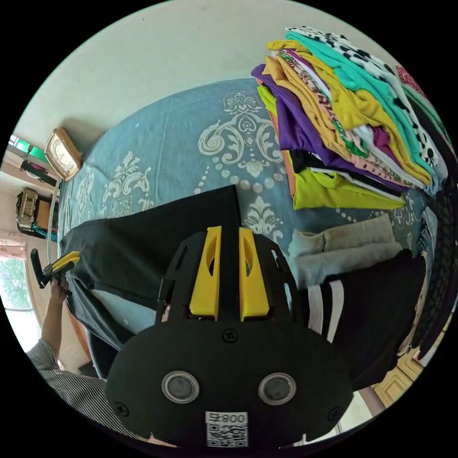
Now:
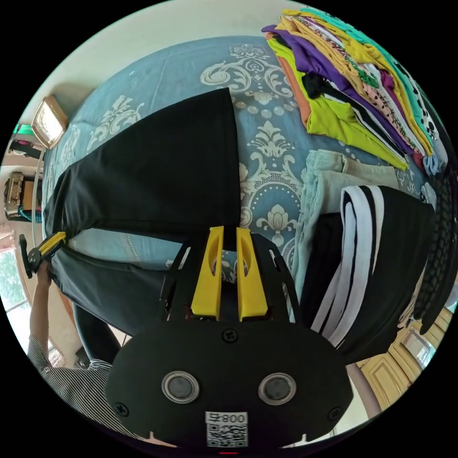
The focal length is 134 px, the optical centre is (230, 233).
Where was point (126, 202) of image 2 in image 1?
[143, 264]
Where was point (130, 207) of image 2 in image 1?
[147, 270]
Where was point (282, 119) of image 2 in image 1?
[272, 191]
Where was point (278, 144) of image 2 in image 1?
[268, 220]
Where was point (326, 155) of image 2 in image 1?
[306, 240]
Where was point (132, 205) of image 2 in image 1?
[148, 269]
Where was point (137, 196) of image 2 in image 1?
[152, 262]
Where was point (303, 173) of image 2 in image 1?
[289, 247]
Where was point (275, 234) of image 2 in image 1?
hidden
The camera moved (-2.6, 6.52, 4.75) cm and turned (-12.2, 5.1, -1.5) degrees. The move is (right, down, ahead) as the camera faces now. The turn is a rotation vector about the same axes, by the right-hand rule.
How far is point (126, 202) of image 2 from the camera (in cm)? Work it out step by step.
In image 1: (143, 264)
Lens distortion: too large to triangulate
Depth ~ 18.9 cm
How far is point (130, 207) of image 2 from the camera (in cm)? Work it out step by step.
In image 1: (147, 270)
Lens distortion: too large to triangulate
Depth ~ 18.9 cm
